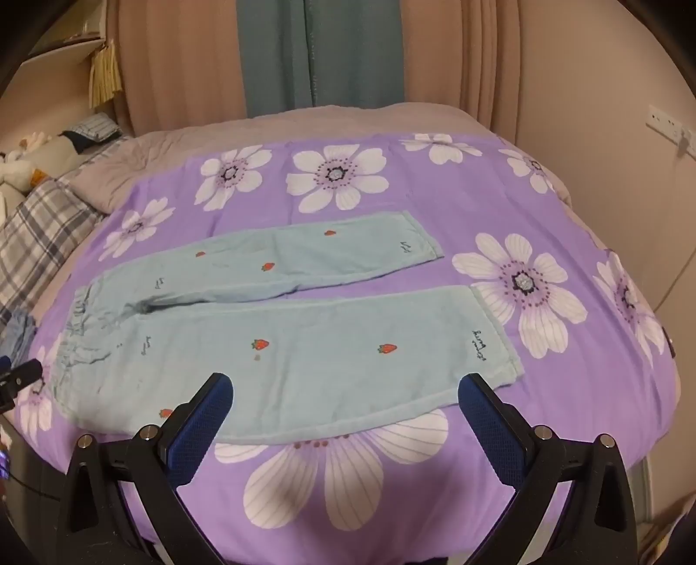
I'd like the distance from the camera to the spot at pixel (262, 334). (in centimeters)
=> 30.6 cm.
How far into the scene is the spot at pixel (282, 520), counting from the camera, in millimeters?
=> 167 mm.
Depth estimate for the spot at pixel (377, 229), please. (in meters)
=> 0.449 m.
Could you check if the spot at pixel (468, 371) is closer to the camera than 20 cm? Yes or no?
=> No.
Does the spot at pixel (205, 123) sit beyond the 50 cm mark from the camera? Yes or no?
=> Yes.
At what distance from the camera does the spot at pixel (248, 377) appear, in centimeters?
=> 26.7 cm.
